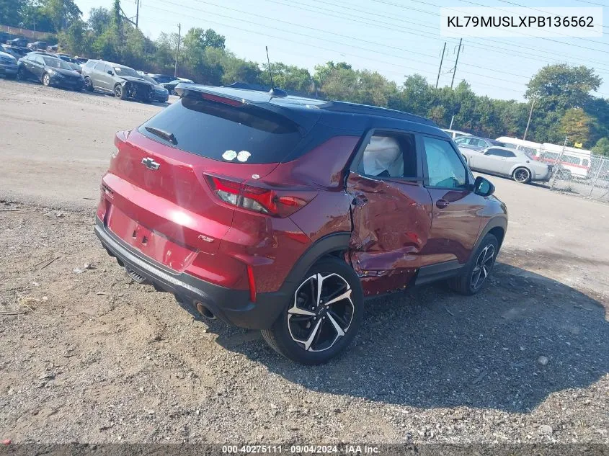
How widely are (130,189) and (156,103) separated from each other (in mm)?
31353

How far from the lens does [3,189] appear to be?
685 cm

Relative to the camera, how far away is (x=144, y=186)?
364 cm

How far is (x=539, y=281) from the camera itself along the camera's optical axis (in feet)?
22.9

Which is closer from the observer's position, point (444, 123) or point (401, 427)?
point (401, 427)

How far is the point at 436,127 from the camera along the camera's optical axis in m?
5.11

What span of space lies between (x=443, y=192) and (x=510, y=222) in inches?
284

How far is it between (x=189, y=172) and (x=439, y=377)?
96.0 inches

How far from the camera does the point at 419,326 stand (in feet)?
15.9

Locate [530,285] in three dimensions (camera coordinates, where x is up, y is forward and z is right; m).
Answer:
(-0.76, 6.72, 2.97)

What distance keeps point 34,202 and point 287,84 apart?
4485 cm

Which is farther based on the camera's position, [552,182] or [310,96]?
[552,182]

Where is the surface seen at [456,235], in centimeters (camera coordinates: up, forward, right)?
(-7, 524, 155)

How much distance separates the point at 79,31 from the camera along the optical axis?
59219mm

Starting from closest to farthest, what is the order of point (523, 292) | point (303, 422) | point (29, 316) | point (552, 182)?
1. point (303, 422)
2. point (29, 316)
3. point (523, 292)
4. point (552, 182)

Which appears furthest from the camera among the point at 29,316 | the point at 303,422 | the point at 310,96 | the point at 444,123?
the point at 444,123

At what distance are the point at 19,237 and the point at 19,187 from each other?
213 cm

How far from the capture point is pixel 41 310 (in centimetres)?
394

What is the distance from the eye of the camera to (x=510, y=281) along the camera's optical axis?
22.3 ft

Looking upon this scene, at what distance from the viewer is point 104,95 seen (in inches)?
1196

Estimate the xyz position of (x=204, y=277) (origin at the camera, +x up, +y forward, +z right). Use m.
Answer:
(-0.32, 3.25, -0.64)

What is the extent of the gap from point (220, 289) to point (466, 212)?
311 cm
